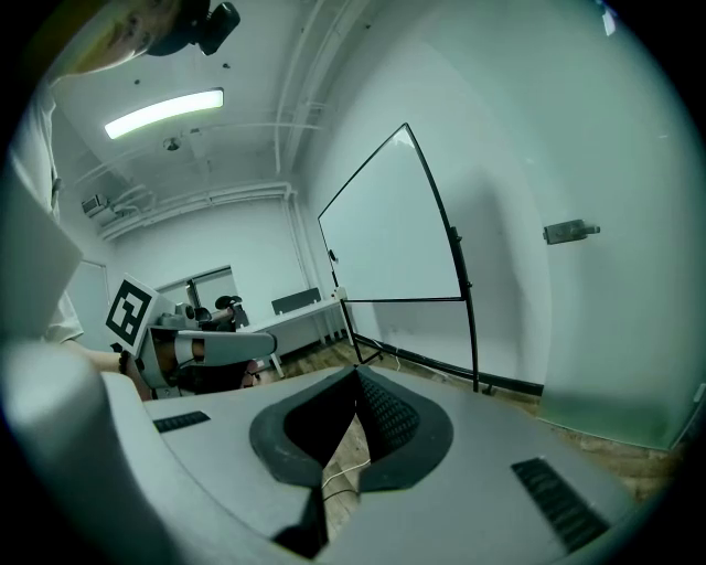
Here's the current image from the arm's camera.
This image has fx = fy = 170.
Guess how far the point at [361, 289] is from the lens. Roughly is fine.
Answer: I'd say 4 feet.
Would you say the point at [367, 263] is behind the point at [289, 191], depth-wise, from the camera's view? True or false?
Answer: false
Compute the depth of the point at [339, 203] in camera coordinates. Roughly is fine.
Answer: 4 feet or so.
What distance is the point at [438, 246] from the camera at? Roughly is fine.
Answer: Looks like 2 feet.
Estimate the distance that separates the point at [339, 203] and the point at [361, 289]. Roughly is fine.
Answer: That's roughly 2 feet.
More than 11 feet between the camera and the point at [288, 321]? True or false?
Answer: false
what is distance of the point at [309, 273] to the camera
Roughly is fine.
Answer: Roughly 9 feet from the viewpoint.
